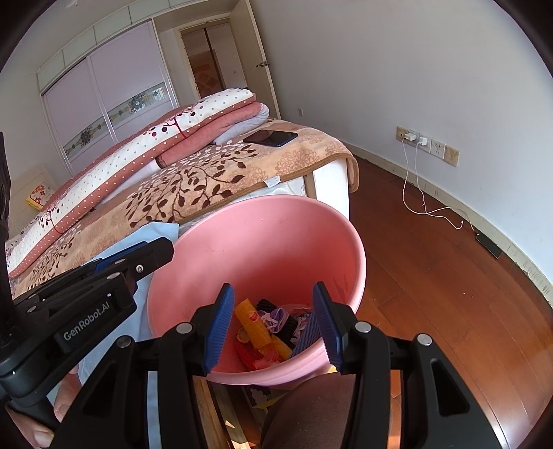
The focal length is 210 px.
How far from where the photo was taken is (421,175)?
3.151 ft

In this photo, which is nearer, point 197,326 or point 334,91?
point 197,326

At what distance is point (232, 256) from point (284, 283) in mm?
102

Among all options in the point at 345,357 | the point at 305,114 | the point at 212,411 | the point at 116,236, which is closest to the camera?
the point at 345,357

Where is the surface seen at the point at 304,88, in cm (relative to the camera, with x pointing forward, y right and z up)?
(164.9, 28.1, 137.5)

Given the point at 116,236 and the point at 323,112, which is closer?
the point at 116,236

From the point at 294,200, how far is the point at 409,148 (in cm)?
111.2

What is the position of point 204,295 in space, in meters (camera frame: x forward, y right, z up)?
(0.287, -0.101, -0.087)

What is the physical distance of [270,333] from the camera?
306mm

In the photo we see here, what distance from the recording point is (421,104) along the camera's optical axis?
737mm

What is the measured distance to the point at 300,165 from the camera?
0.444 metres

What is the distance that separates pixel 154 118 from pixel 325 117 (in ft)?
6.271

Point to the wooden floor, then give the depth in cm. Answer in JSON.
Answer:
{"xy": [449, 294], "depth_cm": 54.8}

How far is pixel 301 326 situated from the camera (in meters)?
0.310

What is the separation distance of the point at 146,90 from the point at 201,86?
1.188 m

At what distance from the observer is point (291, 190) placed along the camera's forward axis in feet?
1.617

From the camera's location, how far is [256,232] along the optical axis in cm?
30.1

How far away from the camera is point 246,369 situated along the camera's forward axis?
29.5cm
